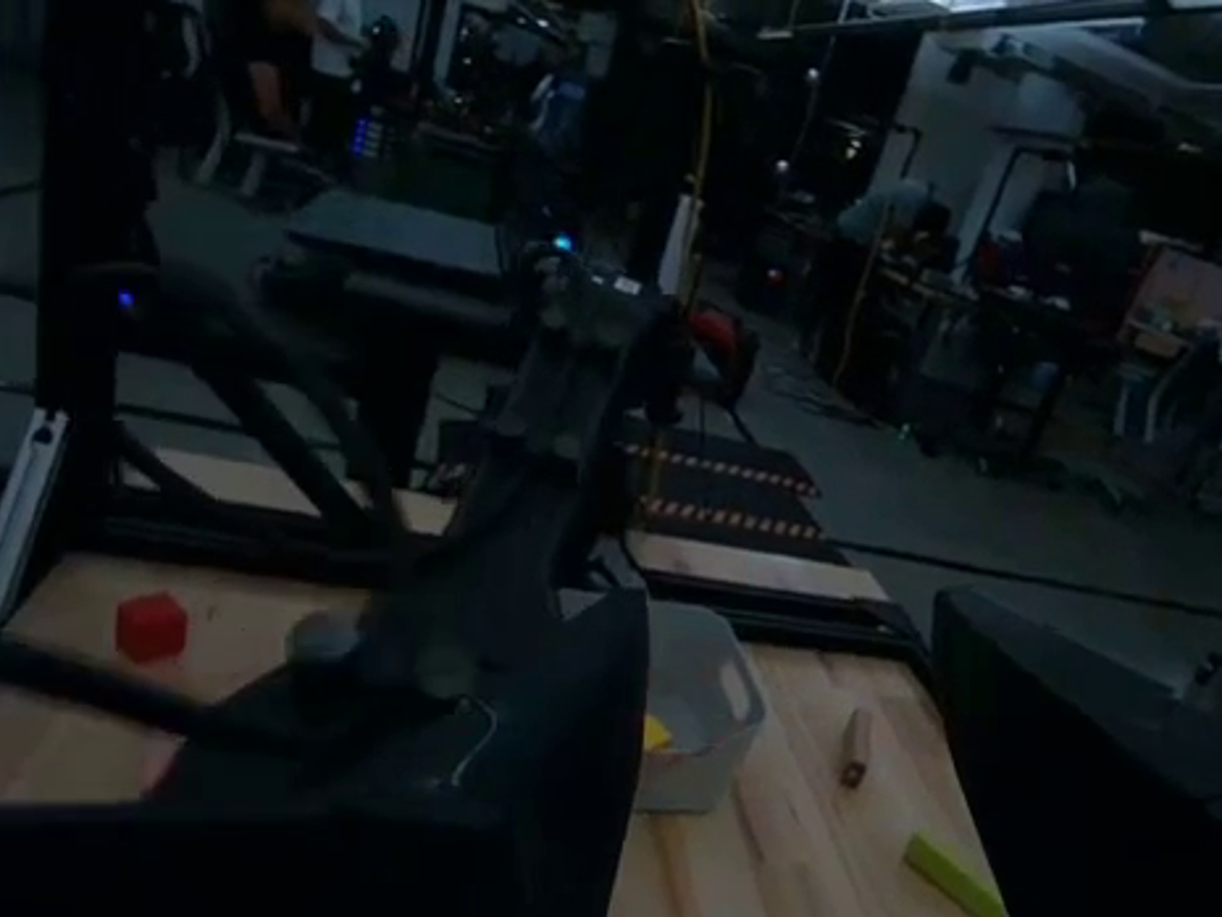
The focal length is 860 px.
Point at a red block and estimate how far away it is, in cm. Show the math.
Position in the image: (148, 616)
Edges: (152, 595), (152, 660)
Size in the image = 660 - 595 = 65 px
Real size: about 4.2 cm
Depth = focal length * real size / size in the image = 860 * 4.2 / 65 = 55.6 cm
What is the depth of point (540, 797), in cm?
6.4
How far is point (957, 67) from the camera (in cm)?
511.4
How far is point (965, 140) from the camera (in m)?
5.180
